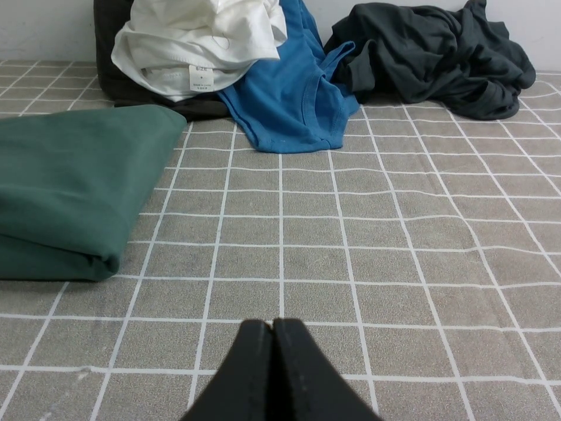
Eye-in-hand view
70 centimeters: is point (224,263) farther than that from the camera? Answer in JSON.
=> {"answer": false}
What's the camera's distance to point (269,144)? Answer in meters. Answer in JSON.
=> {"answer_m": 0.534}
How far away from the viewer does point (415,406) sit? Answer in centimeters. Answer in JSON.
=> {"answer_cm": 28.6}
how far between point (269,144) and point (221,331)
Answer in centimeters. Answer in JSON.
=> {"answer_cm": 25.2}
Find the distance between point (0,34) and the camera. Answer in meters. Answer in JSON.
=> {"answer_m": 0.732}
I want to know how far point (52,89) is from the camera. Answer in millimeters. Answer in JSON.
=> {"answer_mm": 654}
